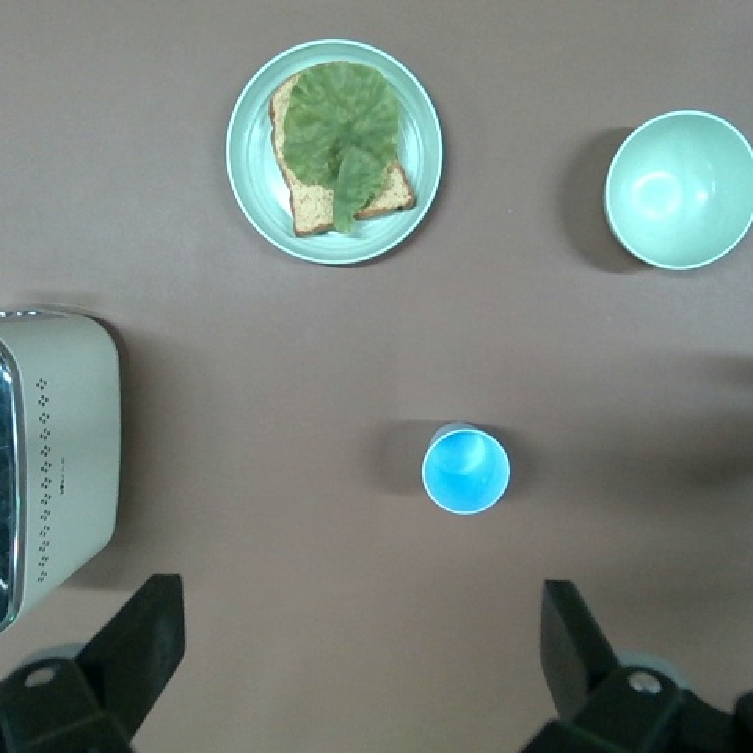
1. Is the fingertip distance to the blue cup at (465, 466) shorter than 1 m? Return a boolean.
True
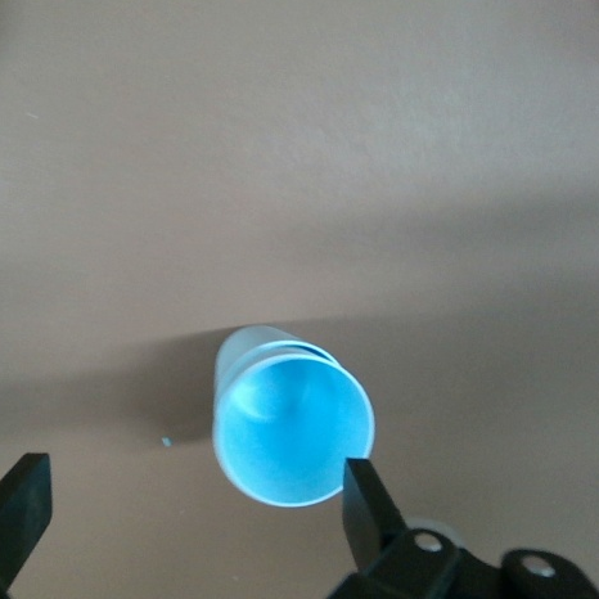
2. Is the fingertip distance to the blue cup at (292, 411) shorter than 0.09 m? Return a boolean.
False
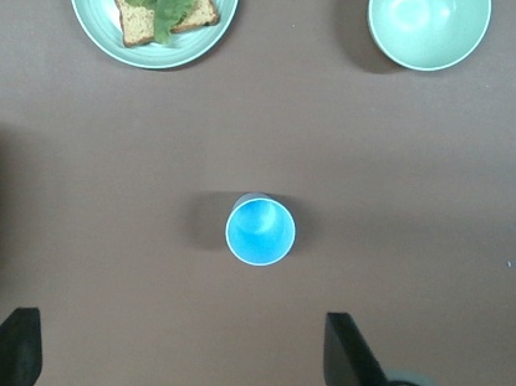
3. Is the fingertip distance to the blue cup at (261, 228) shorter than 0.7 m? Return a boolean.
True
